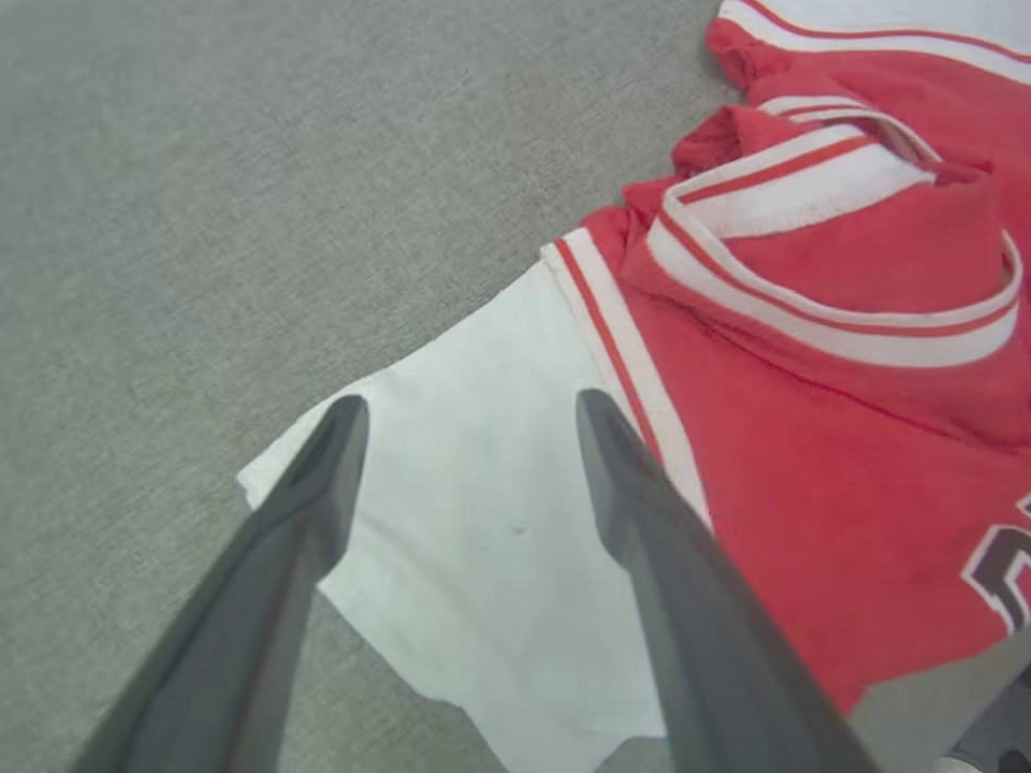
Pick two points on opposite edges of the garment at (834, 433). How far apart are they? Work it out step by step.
Physical span ≈ 16.6 cm
Edges: (603, 208), (1028, 621)
Span in the image = √((1028 - 603)² + (621 - 208)²) = 593 px
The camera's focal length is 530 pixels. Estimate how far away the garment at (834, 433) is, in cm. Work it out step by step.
Depth = focal length × physical span / span in the image = 530 × 16.6 / 593 = 14.8 cm
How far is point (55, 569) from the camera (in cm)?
15.7
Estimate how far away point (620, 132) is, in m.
0.201
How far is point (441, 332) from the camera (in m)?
0.179
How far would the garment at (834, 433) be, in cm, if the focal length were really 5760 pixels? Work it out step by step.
Depth = focal length × physical span / span in the image = 5760 × 16.6 / 593 = 161.2 cm
